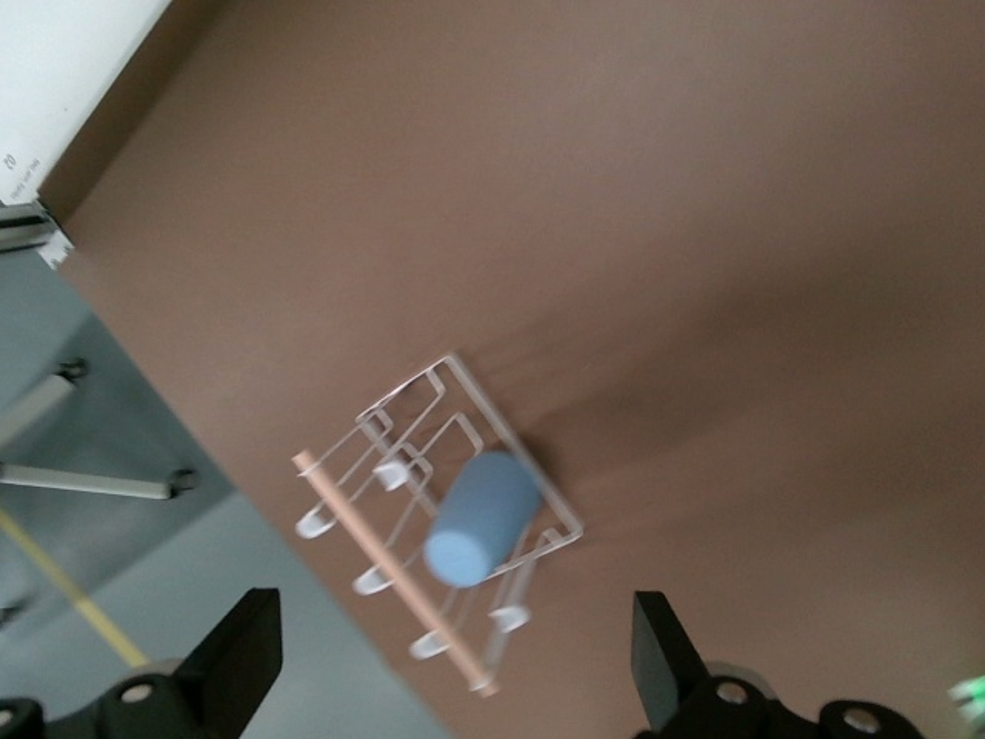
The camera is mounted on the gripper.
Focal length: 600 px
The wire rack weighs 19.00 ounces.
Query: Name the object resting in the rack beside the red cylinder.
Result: There is no red cylinder in the rack; the cylinder there is blue.
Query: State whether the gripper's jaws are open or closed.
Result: Open
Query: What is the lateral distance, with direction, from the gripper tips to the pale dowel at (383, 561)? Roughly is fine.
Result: Looks like 8cm left.
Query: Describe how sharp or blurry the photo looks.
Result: The photo looks slightly blurry and soft.
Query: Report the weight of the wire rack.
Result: The wire rack weighs 19.00 ounces.
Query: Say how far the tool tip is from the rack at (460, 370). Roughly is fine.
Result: Around 41cm, I'd say.
